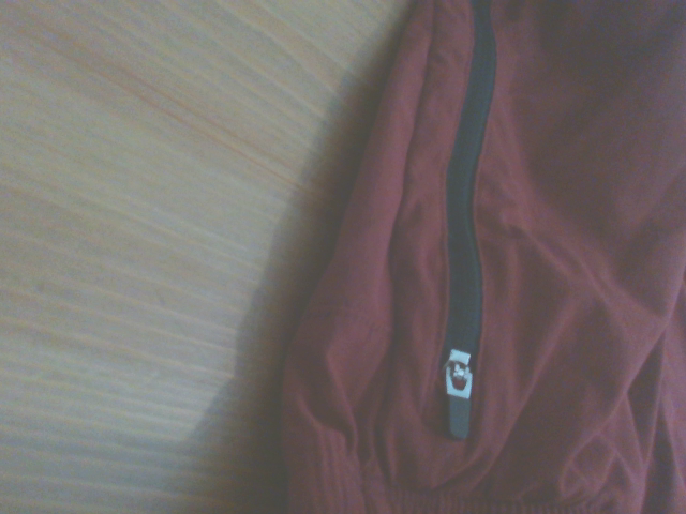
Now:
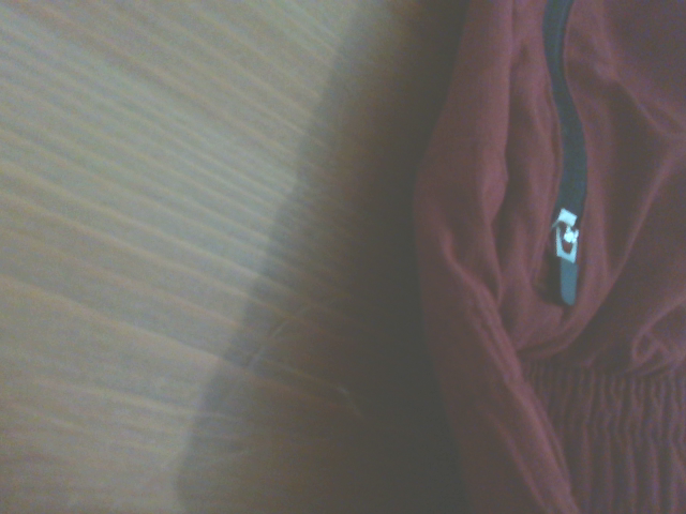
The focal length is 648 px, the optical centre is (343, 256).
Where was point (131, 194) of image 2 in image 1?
[59, 455]
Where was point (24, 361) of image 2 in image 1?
out of view
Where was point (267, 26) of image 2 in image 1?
[184, 261]
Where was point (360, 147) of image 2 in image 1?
[277, 344]
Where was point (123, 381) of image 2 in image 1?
out of view
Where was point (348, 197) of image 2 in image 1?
[267, 394]
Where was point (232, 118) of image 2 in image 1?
[152, 356]
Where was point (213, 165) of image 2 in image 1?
[136, 405]
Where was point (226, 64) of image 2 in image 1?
[146, 308]
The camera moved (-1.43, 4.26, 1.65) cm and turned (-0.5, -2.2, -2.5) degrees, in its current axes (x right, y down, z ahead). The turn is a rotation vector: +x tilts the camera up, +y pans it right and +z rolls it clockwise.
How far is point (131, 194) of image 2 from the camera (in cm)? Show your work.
Same point in image 1: (59, 455)
Lens distortion: small
With the camera's turn undone = (59, 455) rotated by (0.5, 2.2, 2.5) degrees = (81, 434)
Parallax in y = 434 − 194 = 240 px
Pixels from centre = 434 − 256 = 178 px
Depth = (focal length × move down − pixels from centre × move ahead) ÷ parallax = (648 × 4.26 − 178 × 1.65) ÷ 240 = (2760.48 − 293.7) ÷ 240 = 2466.78 ÷ 240 = 10.3 cm
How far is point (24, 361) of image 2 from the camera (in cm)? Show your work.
Same point in image 1: out of view, so can't triangulate
Depth ≈ 9.1 cm
